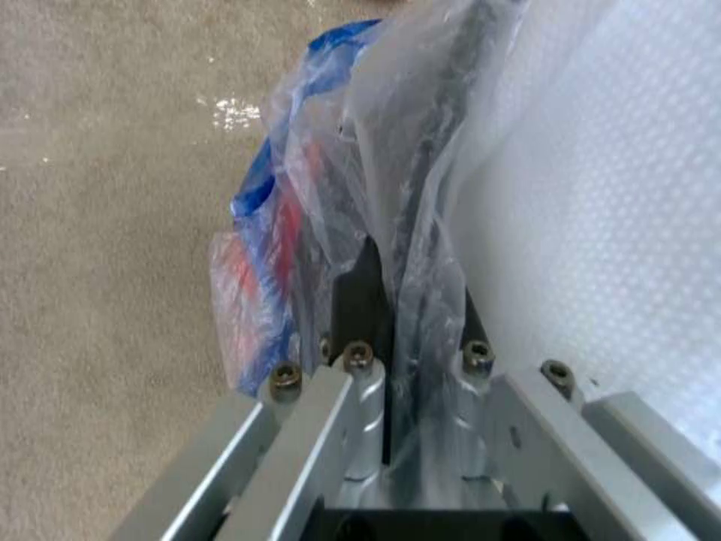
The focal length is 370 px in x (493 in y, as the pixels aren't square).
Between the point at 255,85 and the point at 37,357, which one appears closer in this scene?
the point at 37,357

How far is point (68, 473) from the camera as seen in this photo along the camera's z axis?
35.8cm

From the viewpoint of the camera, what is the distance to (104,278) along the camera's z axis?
0.376 meters

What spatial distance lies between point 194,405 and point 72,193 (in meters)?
0.206

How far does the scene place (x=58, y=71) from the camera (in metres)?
0.366

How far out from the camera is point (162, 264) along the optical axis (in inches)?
15.78

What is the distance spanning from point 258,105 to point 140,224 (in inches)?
6.65

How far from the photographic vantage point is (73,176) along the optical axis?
0.368 m

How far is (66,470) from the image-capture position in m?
0.358

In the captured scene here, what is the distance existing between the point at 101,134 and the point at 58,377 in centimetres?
18.9

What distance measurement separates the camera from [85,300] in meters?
0.369

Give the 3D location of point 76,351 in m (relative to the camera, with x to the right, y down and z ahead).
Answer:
(-0.283, 0.061, 0.364)

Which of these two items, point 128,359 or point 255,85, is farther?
point 255,85

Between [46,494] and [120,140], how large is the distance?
0.889 ft

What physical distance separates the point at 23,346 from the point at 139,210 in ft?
0.458

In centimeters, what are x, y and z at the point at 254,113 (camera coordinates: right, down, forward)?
(-12.7, -14.2, 44.4)

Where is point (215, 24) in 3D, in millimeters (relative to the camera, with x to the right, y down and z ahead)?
(-169, -217, 429)

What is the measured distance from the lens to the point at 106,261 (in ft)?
1.239

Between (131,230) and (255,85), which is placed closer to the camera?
(131,230)

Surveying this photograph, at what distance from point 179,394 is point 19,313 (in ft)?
0.506

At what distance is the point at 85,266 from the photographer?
37.0cm
